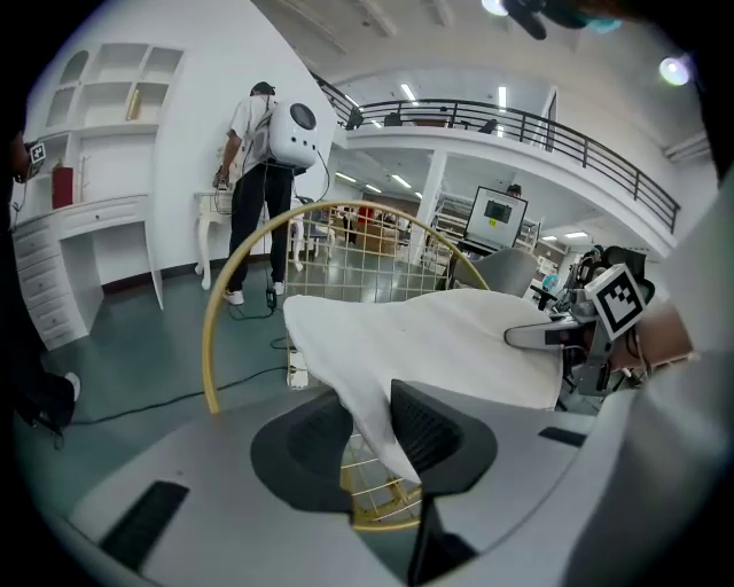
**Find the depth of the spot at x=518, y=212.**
100.3 cm

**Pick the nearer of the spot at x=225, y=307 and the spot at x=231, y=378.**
the spot at x=231, y=378

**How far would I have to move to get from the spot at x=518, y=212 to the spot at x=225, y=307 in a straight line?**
223.9 cm

